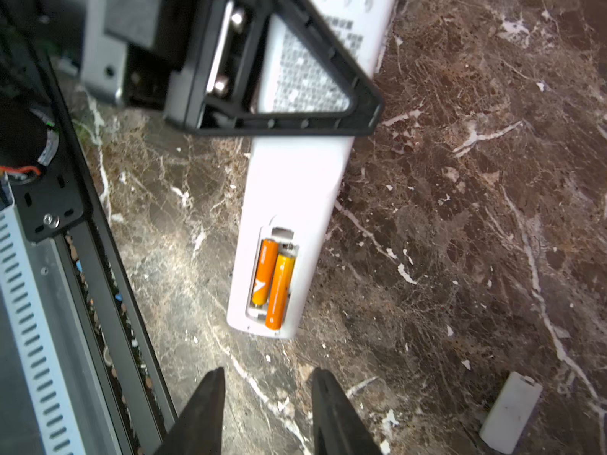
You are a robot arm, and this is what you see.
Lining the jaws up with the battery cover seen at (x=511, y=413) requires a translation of 20 cm right and 13 cm down.
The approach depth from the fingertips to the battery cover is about 6 cm.
